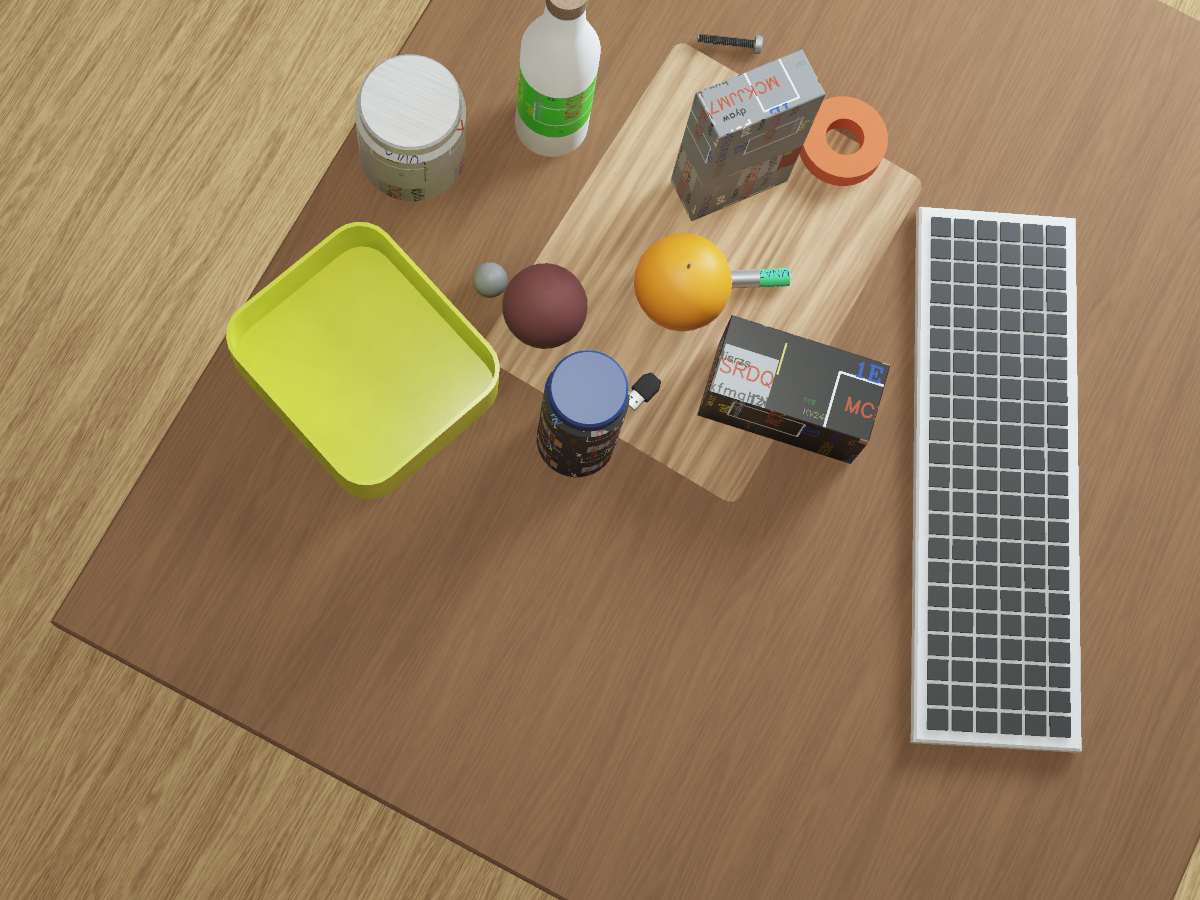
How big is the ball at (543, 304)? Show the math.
Physical size ≈ 6.5 cm
Edge pixels: (525, 268), (563, 343)
Apparent size = √((563 - 525)² + (343 - 268)²) = 84 px
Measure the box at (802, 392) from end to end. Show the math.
Physical size ≈ 13.0 cm
Edge pixels: (712, 364), (875, 416)
Apparent size = √((875 - 712)² + (416 - 364)²) = 171 px
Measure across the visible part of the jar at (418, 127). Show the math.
Physical size ≈ 8.3 cm
Edge pixels: (356, 127), (465, 127)
Apparent size = 465 - 356 = 109 px
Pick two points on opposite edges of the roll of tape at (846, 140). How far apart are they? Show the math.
Physical size ≈ 7.6 cm
Edge pixels: (828, 183), (864, 102)
Apparent size = √((864 - 828)² + (183 - 102)²) = 89 px
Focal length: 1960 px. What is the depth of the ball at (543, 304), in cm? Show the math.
Depth = focal length · physical size / apparent size = 1960 · 6.5 / 84 = 151.7 cm
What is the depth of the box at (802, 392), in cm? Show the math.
Depth = focal length · physical size / apparent size = 1960 · 13.0 / 171 = 149.0 cm
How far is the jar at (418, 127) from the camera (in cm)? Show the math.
Depth = focal length · physical size / apparent size = 1960 · 8.3 / 109 = 149.2 cm
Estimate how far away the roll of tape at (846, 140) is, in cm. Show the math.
Depth = focal length · physical size / apparent size = 1960 · 7.6 / 89 = 167.4 cm
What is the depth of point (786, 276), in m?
1.573
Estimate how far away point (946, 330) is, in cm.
156.9
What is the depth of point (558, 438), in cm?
143.6
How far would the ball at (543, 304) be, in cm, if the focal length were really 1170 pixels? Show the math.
Depth = focal length · physical size / apparent size = 1170 · 6.5 / 84 = 90.5 cm
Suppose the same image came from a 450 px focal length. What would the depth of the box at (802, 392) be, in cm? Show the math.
Depth = focal length · physical size / apparent size = 450 · 13.0 / 171 = 34.2 cm
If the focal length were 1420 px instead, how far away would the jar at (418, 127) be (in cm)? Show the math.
Depth = focal length · physical size / apparent size = 1420 · 8.3 / 109 = 108.1 cm
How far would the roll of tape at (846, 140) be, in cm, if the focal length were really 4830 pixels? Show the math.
Depth = focal length · physical size / apparent size = 4830 · 7.6 / 89 = 412.4 cm
